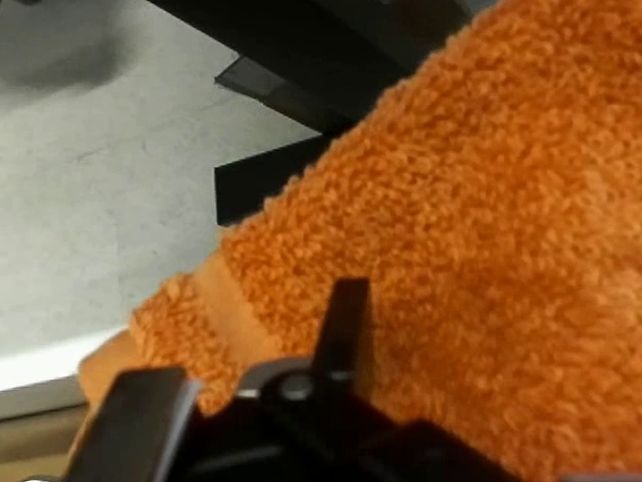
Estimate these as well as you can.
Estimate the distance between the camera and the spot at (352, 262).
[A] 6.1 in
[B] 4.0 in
[A]
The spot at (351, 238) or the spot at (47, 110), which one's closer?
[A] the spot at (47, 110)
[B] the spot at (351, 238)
[B]
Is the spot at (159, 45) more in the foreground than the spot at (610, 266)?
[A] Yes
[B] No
[B]
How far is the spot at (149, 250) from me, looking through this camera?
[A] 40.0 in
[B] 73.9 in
[A]
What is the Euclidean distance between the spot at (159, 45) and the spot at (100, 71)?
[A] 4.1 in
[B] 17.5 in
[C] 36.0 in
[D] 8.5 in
[A]
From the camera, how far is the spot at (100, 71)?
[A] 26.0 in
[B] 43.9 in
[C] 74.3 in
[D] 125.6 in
[B]
